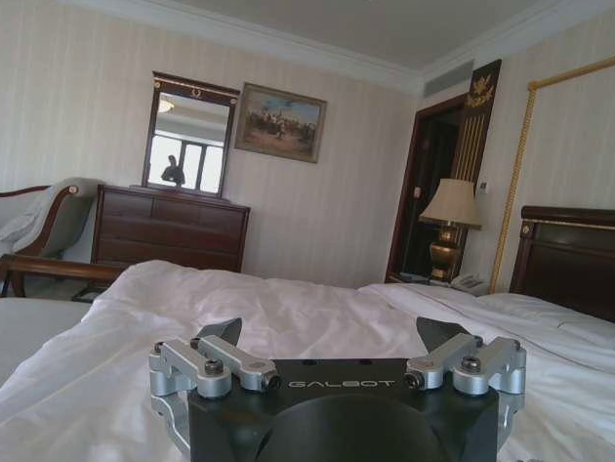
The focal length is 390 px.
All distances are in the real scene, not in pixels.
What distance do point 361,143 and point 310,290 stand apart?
8.337 ft

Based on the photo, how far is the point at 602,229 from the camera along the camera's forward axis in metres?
1.862

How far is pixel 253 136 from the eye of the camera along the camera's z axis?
3.569 metres

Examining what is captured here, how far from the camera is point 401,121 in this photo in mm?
3908

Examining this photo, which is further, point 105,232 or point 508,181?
point 105,232

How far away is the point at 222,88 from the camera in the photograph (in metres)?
3.394

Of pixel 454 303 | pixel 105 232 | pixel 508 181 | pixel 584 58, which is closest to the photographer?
pixel 454 303

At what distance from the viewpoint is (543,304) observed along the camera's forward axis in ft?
6.350

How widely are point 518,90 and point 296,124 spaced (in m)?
1.864

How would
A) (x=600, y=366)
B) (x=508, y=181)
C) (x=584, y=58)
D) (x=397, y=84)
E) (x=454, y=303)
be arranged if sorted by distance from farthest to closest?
(x=397, y=84), (x=508, y=181), (x=584, y=58), (x=454, y=303), (x=600, y=366)

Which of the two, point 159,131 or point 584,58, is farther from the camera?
point 159,131

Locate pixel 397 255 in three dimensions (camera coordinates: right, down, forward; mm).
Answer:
(915, 248, 3900)

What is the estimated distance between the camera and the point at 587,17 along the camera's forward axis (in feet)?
7.165

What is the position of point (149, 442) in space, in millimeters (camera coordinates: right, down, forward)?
(-219, 294, 526)

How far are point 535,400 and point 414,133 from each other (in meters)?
3.293

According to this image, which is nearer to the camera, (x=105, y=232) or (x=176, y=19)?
(x=105, y=232)

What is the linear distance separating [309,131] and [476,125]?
1484 mm

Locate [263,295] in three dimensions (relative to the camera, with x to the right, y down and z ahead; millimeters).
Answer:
(-160, 233, 1391)

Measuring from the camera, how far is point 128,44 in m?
3.246

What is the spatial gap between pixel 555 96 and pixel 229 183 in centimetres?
257.4

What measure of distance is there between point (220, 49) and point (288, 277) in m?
2.184

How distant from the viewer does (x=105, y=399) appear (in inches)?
23.64

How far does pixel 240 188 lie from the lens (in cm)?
360.3
